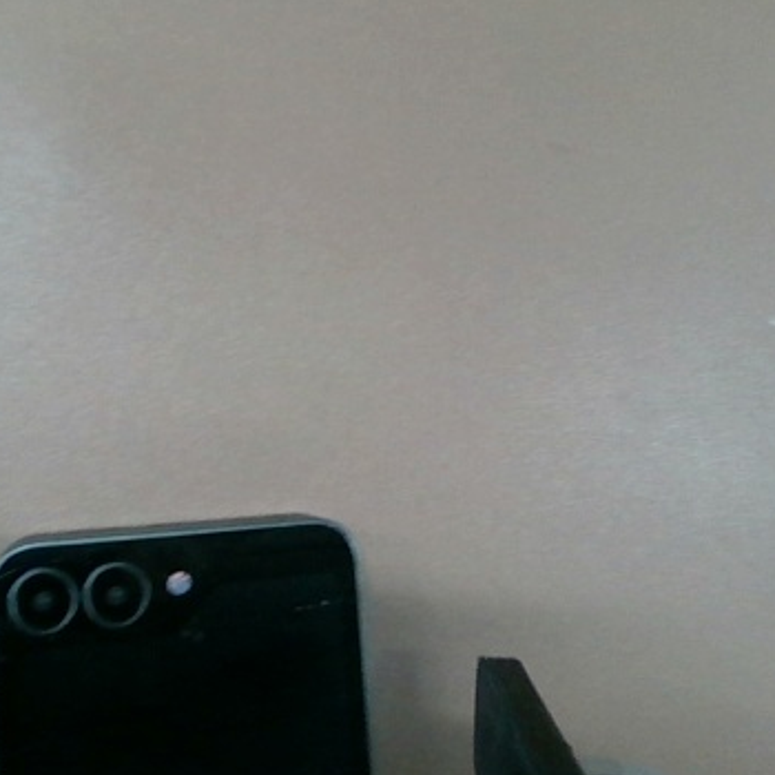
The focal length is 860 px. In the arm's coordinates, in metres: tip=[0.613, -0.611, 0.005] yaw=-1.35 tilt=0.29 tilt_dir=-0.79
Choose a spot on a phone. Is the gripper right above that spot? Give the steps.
Phone: at (180, 694)
Spot straight below the gripper: (225, 675)
Error right in the picture ≈ -0.010 m
Error up in the picture ≈ 0.000 m
Picture right, in the arm's axes = (cos(yaw), sin(yaw)) = (cos(-1.35), sin(-1.35)) = (0.219, -0.976)
Picture up, in the arm's axes = (-sin(yaw), cos(yaw)) = (0.976, 0.219)
Move = error right × picture right + error up × picture up = -0.010 × (0.219, -0.976) + 0.000 × (0.976, 0.219) = (-0.002, 0.010) m
Target = tip + move = (0.613, -0.611) + (-0.002, 0.010) = (0.611, -0.601) m
Distance to move = √((-0.002)² + 0.010²) = 0.010 m
Lined up (within 0.02 m)? 0.010 < 0.02, so yes
